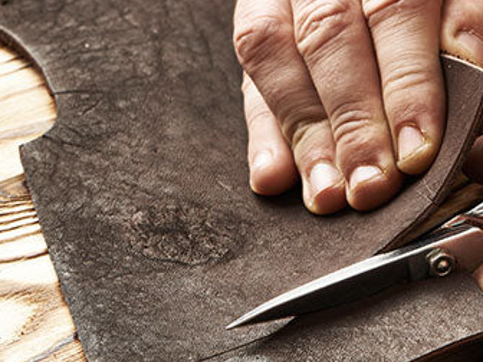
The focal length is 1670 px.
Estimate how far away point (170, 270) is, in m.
0.577
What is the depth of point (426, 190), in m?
0.586
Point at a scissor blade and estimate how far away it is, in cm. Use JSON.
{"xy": [344, 286], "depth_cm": 55.0}
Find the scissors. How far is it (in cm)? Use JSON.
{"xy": [454, 231], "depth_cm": 56.0}
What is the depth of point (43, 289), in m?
0.579
